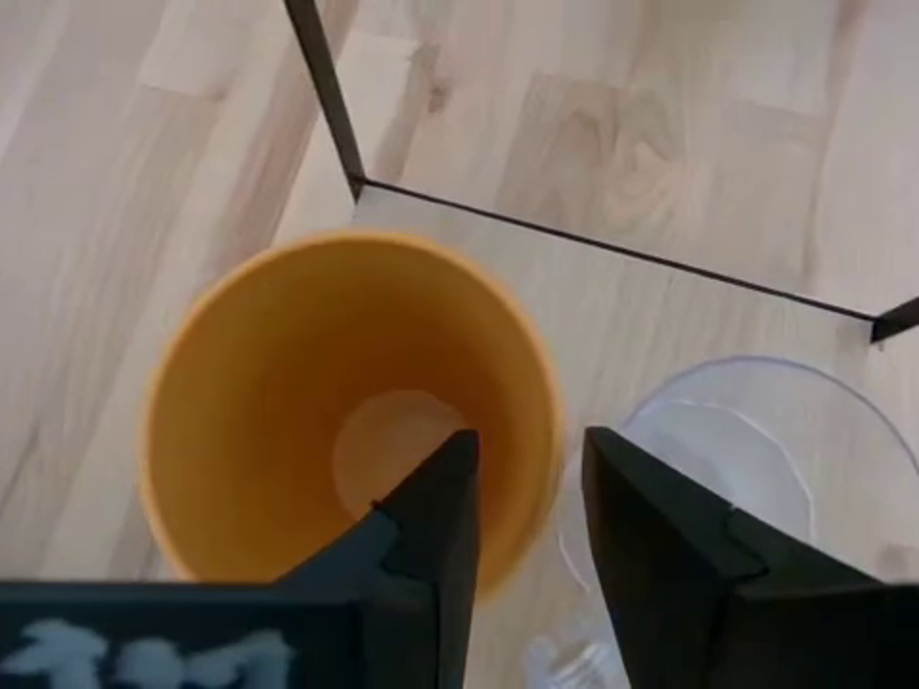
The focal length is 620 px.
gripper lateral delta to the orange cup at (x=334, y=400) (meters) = 0.045 to the left
